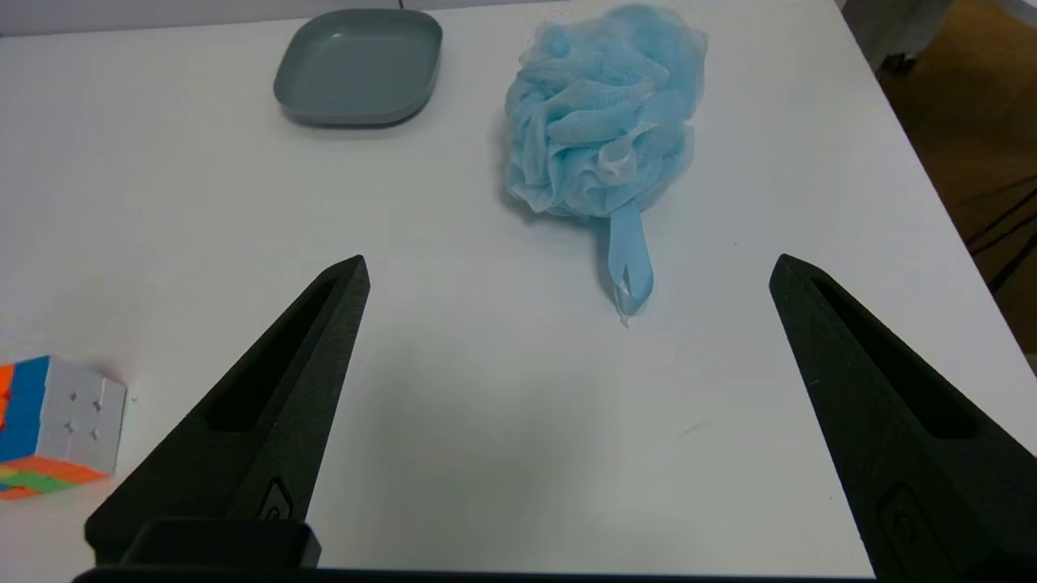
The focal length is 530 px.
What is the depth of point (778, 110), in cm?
41.2
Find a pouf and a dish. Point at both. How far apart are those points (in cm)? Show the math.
Pouf: at (599, 114), depth ≈ 29.4 cm
Dish: at (360, 65), depth ≈ 45.5 cm
Gap across the image ≈ 20.9 cm
Depth gap = 45.5 - 29.4 = 16.1 cm
Distance = √(gap across the image² + depth gap²) = √(20.9² + 16.1²) = 26.4 cm
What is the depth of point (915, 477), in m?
0.071
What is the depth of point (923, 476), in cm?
7.0
